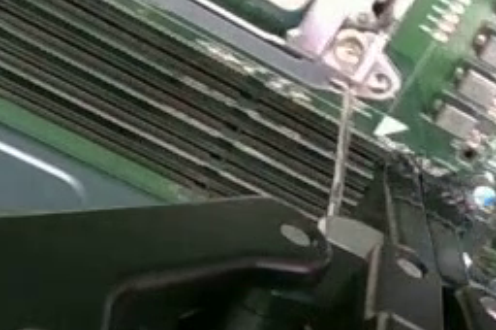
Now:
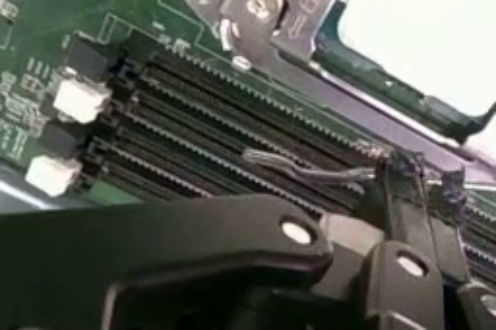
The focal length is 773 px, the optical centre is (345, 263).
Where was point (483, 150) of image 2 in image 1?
[306, 46]
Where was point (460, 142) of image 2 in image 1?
[284, 38]
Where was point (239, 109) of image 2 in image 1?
[83, 10]
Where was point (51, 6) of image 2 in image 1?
out of view
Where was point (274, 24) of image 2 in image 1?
out of view
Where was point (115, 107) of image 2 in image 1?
out of view
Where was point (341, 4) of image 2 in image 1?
out of view
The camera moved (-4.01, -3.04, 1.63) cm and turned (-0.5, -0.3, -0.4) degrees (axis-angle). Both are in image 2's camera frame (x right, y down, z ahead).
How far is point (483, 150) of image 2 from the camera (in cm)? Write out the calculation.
In image 1: (306, 46)
Lens distortion: small
Corrected for the turn = (306, 46) rotated by (0.5, 0.3, 0.4) degrees = (312, 39)
Shift in x = 312 − 483 = -171 px
Pixels from centre = 312 − 345 = -33 px
Depth = (focal length × move right − pixels from centre × move ahead) ÷ shift = (773 × (-4.01) − (-33) × 1.63) ÷ (-171) = (-3099.73 − (-53.79)) ÷ (-171) = -3045.94 ÷ (-171) = 17.8 cm
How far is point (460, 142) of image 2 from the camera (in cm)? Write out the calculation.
In image 1: (284, 38)
Lens distortion: small
Corrected for the turn = (284, 38) rotated by (0.5, 0.3, 0.4) degrees = (290, 30)
Shift in x = 290 − 460 = -170 px
Pixels from centre = 290 − 345 = -55 px
Depth = (focal length × move right − pixels from centre × move ahead) ÷ shift = (773 × (-4.01) − (-55) × 1.63) ÷ (-170) = (-3099.73 − (-89.65)) ÷ (-170) = -3010.08 ÷ (-170) = 17.7 cm
